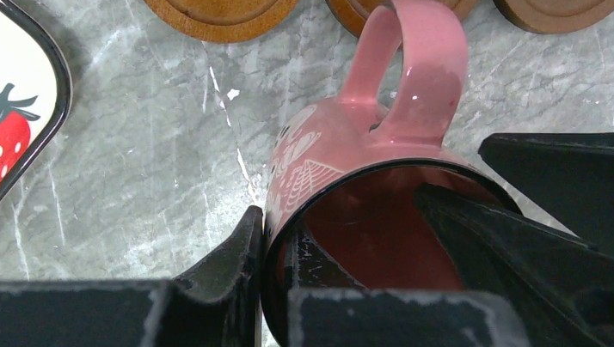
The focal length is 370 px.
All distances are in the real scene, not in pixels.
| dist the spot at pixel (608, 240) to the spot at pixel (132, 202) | 0.261 m |
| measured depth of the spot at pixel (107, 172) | 0.251 m |
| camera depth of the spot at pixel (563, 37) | 0.266 m |
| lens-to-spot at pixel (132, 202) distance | 0.260 m |
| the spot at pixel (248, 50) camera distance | 0.239 m |
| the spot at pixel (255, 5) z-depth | 0.223 m |
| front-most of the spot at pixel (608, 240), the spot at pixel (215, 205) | the spot at pixel (608, 240) |
